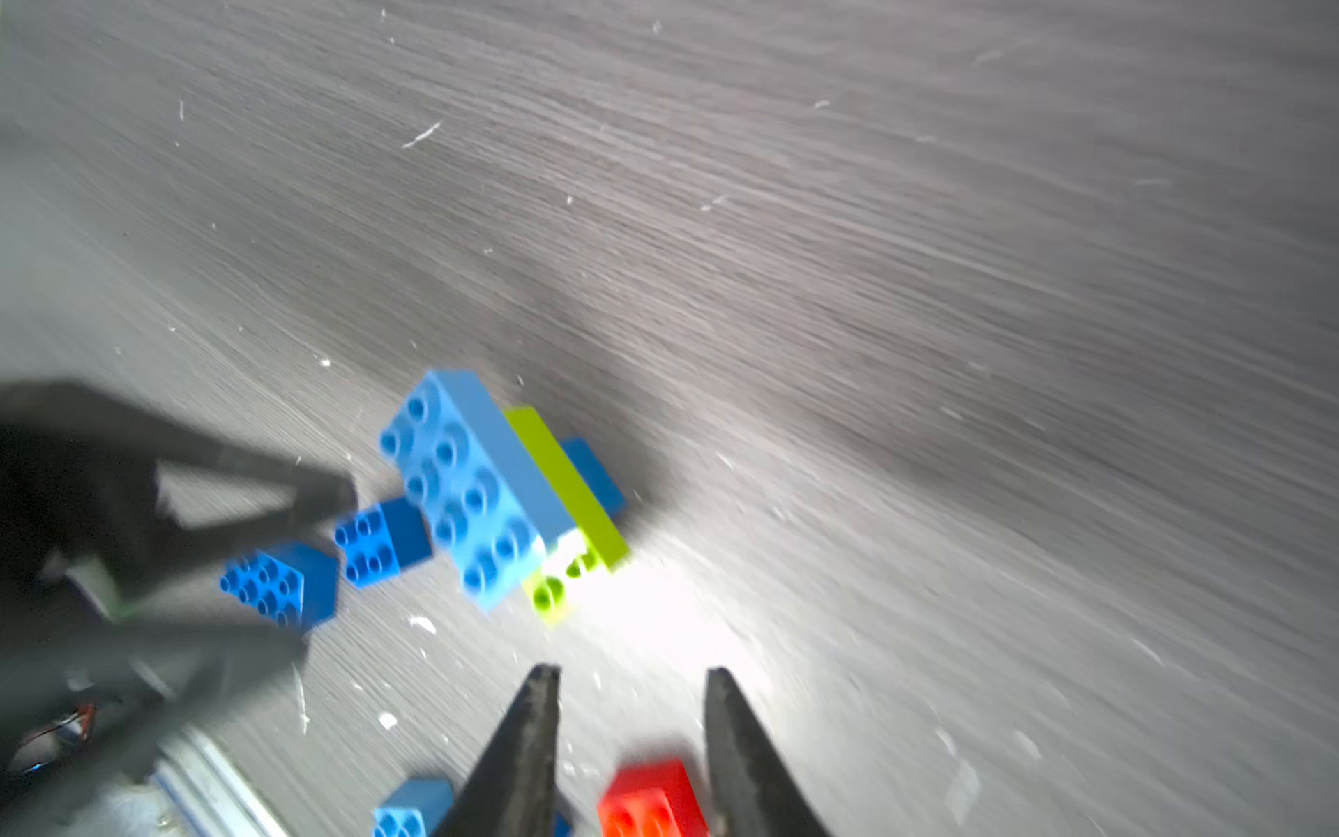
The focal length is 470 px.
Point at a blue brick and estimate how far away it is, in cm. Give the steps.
Position in the image: (383, 538)
Edges: (369, 508), (394, 576)
Apparent size = √((394 − 369)² + (576 − 508)²) = 72 px
True size ≈ 3.1 cm
Distance = focal length × true size / apparent size = 470 × 3.1 / 72 = 20.2 cm
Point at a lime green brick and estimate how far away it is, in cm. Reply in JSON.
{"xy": [560, 585], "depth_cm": 15.1}
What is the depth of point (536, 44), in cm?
18.8
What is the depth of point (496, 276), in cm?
20.2
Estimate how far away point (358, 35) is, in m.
0.223
